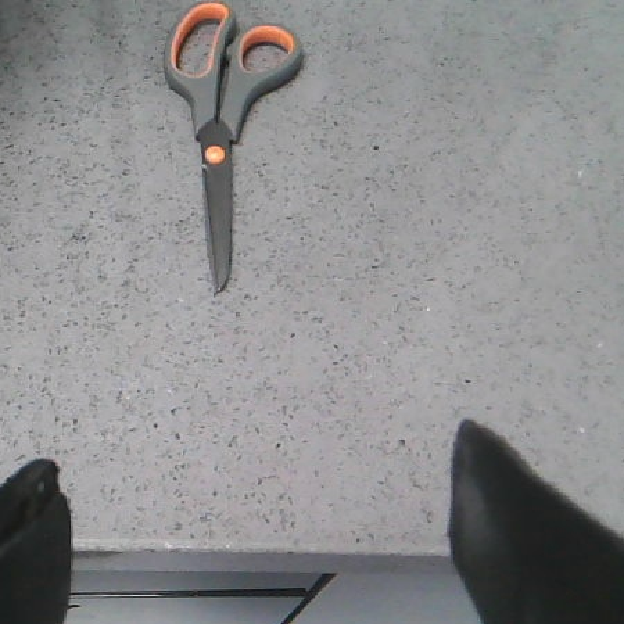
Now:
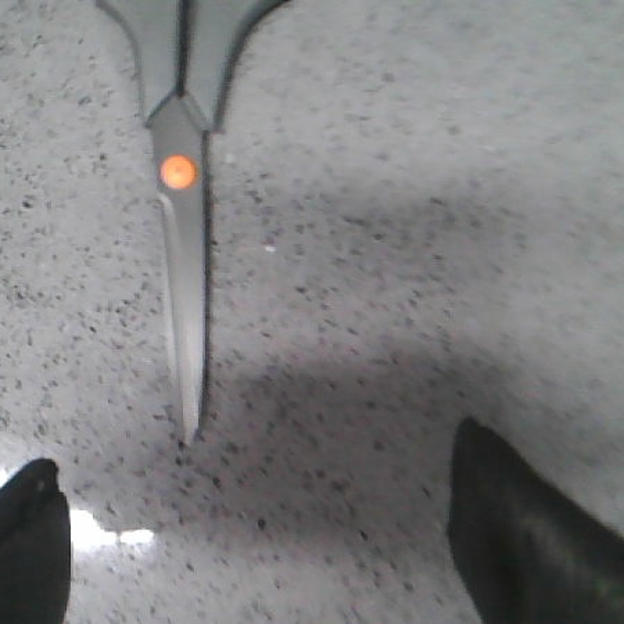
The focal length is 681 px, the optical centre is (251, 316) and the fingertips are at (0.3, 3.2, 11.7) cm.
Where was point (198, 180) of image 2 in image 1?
[227, 158]
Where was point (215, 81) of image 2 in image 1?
[238, 116]
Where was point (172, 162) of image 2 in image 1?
[211, 148]
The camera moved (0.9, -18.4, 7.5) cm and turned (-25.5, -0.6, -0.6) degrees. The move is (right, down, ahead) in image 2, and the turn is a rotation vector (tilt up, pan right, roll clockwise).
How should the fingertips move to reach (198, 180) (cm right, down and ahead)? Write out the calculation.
Match in image 1: (227, 158)
Lens distortion: small
Without the rotation = (227, 158) rotated by (25.5, 0.6, 0.6) degrees = (233, -227)
Parallax in y = -227 − 180 = -407 px
Pixels from centre = -227 − 316 = -543 px
Depth = (focal length × move down − pixels from centre × move ahead) / parallax = (681 × (-18.4) − (-543) × 7.5) / (-407) = (-12530.4 − (-4072.5)) / (-407) = -8457.9 / (-407) = 20.8 cm
Right of the camera = (x − centre x) × depth / focal length = (198 − 251) × 20.8 / 681 = -1.6 cm
Down from the camera = (y − centre y) × depth / focal length = (180 − 316) × 20.8 / 681 = -4.2 cm
Offset = (right, down, depth) − fingertips = (-1.6, -4.2, 20.8) − (0.3, 3.2, 11.7) = (-1.9, -7.4, 9.1) cm
Would closing now pinch that exact spot? no
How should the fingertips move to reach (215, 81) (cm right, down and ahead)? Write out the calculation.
Match in image 1: (238, 116)
Lens distortion: small
Without the rotation = (238, 116) rotated by (25.5, 0.6, 0.6) degrees = (247, -294)
Parallax in y = -294 − 81 = -375 px
Pixels from centre = -294 − 316 = -610 px
Depth = (focal length × move down − pixels from centre × move ahead) / parallax = (681 × (-18.4) − (-610) × 7.5) / (-375) = (-12530.4 − (-4575)) / (-375) = -7955.4 / (-375) = 21.2 cm
Right of the camera = (x − centre x) × depth / focal length = (215 − 251) × 21.2 / 681 = -1.1 cm
Down from the camera = (y − centre y) × depth / focal length = (81 − 316) × 21.2 / 681 = -7.3 cm
Offset = (right, down, depth) − fingertips = (-1.1, -7.3, 21.2) − (0.3, 3.2, 11.7) = (-1.4, -10.5, 9.5) cm
Would closing now pinch that exact spot? no
